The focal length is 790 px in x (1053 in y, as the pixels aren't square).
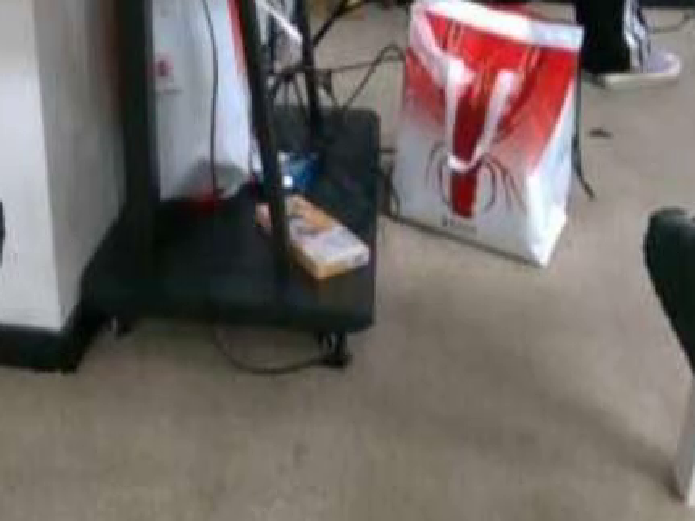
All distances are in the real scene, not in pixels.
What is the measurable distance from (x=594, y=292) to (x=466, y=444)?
1.316ft

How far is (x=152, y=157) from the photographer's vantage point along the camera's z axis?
1.064 metres

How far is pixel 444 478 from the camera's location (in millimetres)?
944

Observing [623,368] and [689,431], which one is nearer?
[689,431]

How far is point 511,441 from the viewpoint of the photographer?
1.004 meters

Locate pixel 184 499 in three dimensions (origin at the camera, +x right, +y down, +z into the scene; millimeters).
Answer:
(-186, 202, 885)

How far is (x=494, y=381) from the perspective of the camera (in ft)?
3.589

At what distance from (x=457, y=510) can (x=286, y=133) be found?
73.9 centimetres

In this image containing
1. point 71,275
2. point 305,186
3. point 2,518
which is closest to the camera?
point 2,518

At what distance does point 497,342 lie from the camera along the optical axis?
46.02 inches

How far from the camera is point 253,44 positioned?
101.4 cm

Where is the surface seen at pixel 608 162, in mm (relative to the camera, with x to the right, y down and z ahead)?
(537, -155, 1698)

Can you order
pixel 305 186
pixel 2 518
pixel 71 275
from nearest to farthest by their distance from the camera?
pixel 2 518 < pixel 71 275 < pixel 305 186

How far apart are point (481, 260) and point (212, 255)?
1.538 ft

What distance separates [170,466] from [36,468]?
15.7 cm

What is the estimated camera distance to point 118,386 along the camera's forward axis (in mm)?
1024

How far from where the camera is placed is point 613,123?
1.889 m

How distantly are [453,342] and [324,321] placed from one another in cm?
21.1

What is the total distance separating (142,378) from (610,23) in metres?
1.488

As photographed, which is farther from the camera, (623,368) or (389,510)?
(623,368)

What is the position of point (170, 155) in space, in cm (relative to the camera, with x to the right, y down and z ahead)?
(-26.1, -11.4, 112.8)

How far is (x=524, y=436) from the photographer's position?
1.017m
